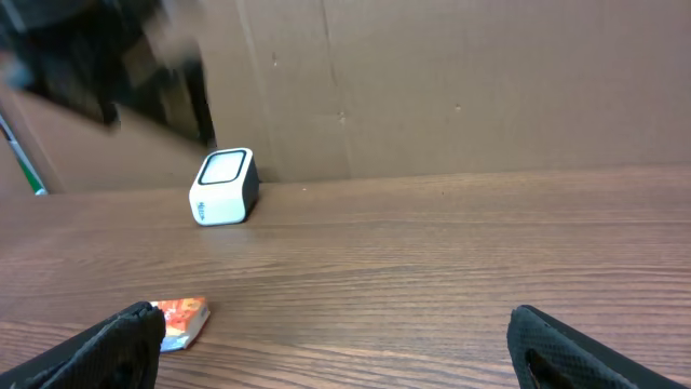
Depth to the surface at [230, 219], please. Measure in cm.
55.9cm.

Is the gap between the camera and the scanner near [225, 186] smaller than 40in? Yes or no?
Yes.

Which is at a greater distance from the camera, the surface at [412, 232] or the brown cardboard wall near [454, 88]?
The brown cardboard wall near [454, 88].

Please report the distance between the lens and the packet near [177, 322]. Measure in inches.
13.2in.

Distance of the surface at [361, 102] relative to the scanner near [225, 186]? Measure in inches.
10.3in.

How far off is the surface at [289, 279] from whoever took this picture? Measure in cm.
41.5cm.

